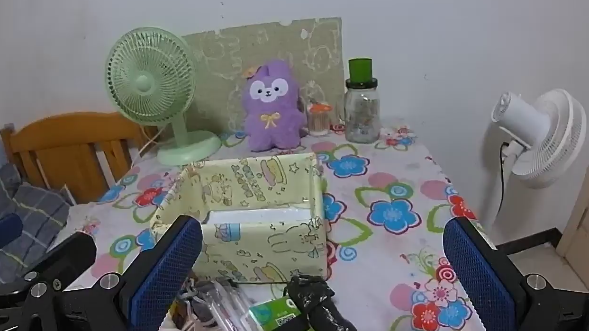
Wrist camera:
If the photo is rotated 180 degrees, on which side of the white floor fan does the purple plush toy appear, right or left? right
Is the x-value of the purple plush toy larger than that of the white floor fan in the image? no
